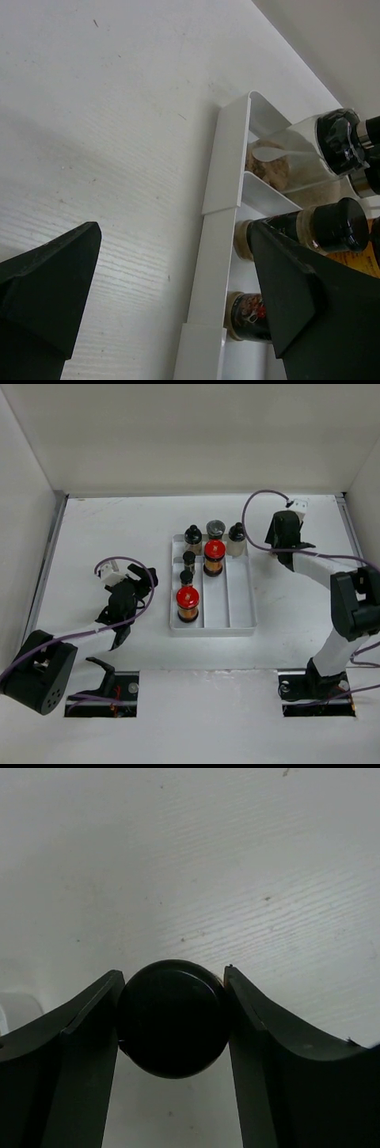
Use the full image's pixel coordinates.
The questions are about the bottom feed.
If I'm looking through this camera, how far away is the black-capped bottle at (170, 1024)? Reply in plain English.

From the viewpoint of this photo, the black-capped bottle at (170, 1024) is 11.9 cm away.

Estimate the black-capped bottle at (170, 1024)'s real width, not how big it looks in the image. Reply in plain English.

Width-wise, the black-capped bottle at (170, 1024) comes in at 3.7 cm.

